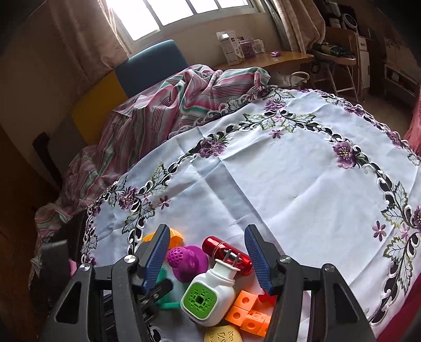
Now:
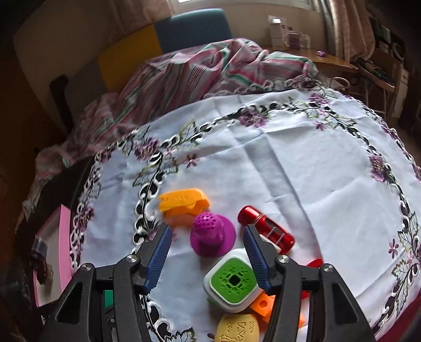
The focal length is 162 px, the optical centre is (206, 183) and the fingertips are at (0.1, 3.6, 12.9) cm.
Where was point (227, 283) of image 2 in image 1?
[195, 303]
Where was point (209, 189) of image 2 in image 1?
[181, 225]
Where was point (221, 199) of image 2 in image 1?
[192, 231]
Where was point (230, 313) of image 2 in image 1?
[206, 326]
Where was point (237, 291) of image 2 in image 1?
[202, 308]
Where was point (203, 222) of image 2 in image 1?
[173, 255]
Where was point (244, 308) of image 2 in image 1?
[218, 321]
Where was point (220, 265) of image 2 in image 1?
[188, 289]
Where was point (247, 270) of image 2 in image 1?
[207, 291]
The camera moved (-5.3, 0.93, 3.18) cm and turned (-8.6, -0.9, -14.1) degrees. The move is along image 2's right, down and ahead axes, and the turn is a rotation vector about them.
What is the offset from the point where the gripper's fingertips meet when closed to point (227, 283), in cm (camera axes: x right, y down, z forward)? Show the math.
In image 1: (195, 303)
Lens distortion: too large to triangulate
Depth ≈ 12.2 cm
Right of the camera ≈ 1.8 cm
Down from the camera ≈ 8.7 cm
From the fingertips = (right, down, depth) − fingertips = (1.8, 8.7, 12.2) − (0.1, 3.6, 12.9) = (1.7, 5.1, -0.7) cm
Would closing now pinch that exact spot? no
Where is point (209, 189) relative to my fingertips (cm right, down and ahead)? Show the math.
In image 1: (181, 225)
Lens distortion: small
Without the rotation = (181, 225) rotated by (8.6, 0.9, 14.1) degrees = (178, 193)
Disparity in x = 178 − 209 = -31 px
Pixels from centre = 178 − 206 = -28 px
Depth = (focal length × move right − pixels from centre × move ahead) / disparity = (162 × (-5.3) − (-28) × 3.18) / (-31) = (-858.6 − (-89.04)) / (-31) = -769.56 / (-31) = 24.8 cm
Right of the camera = (x − centre x) × depth / focal length = (209 − 206) × 24.8 / 162 = 0.5 cm
Down from the camera = (y − centre y) × depth / focal length = (189 − 183) × 24.8 / 162 = 0.9 cm
From the fingertips = (right, down, depth) − fingertips = (0.5, 0.9, 24.8) − (0.1, 3.6, 12.9) = (0.4, -2.7, 11.9) cm
Would closing now pinch that exact spot? no
